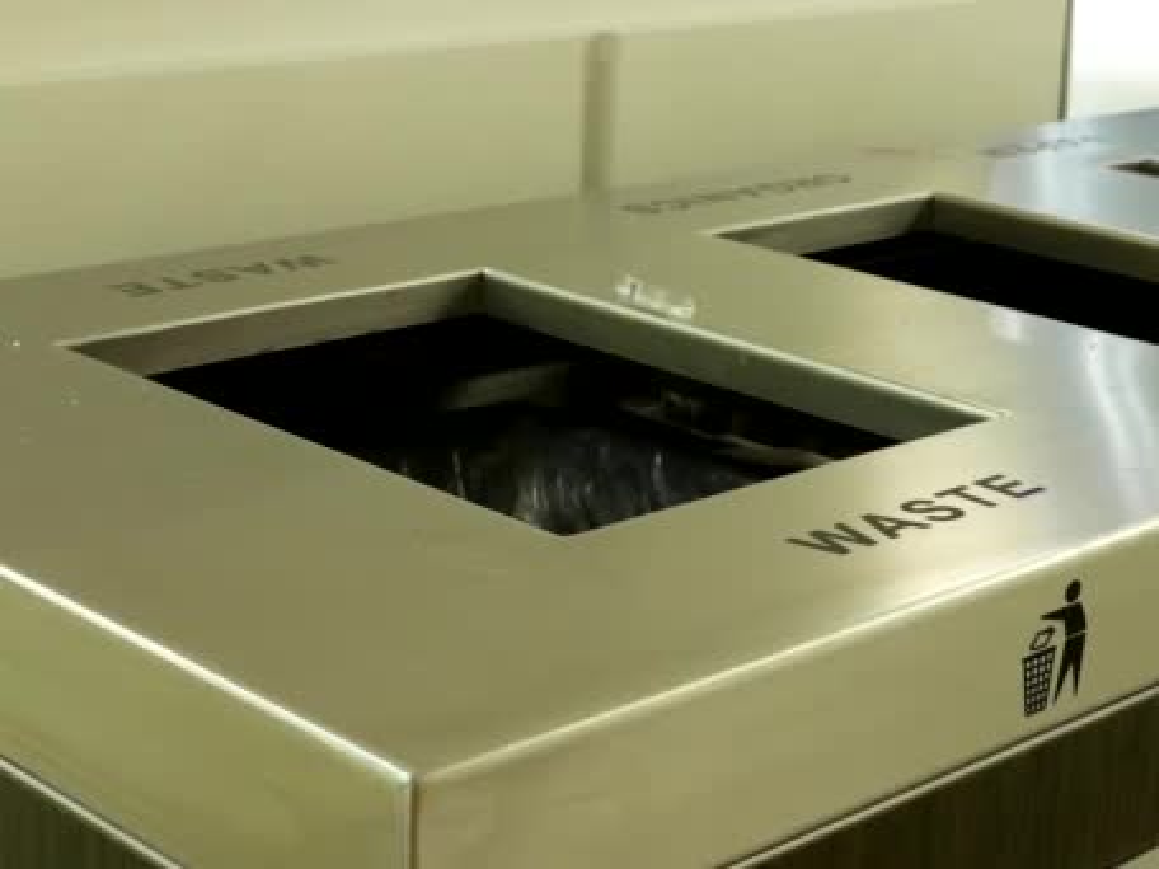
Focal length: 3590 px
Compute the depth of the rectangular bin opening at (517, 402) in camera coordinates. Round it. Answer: Approximately 126cm.
